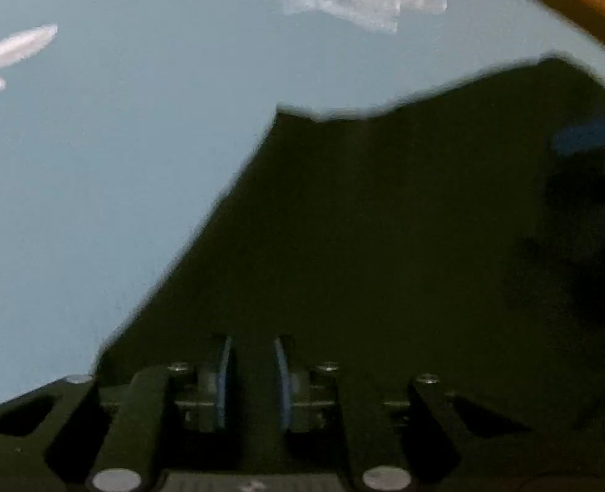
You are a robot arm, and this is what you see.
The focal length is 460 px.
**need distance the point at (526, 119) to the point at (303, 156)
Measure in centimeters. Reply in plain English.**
From the point at (526, 119) to the point at (303, 156) it is 19.2 centimeters.

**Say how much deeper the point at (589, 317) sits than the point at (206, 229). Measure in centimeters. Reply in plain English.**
Compared with the point at (206, 229), the point at (589, 317) is farther from the lens by 3.1 centimeters.

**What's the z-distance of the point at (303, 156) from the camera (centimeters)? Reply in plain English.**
In this image, the depth of the point at (303, 156) is roughly 22.9 centimeters.

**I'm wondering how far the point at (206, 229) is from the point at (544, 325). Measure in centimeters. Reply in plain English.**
The distance from the point at (544, 325) to the point at (206, 229) is 17.9 centimeters.

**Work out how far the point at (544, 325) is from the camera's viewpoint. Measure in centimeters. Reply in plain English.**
The distance between the lens and the point at (544, 325) is 21.7 centimeters.

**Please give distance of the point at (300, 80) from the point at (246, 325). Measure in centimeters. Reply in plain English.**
A string stretched from the point at (300, 80) to the point at (246, 325) would measure 18.5 centimeters.

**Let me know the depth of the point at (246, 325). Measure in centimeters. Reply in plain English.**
The estimated depth of the point at (246, 325) from the camera is 17.5 centimeters.

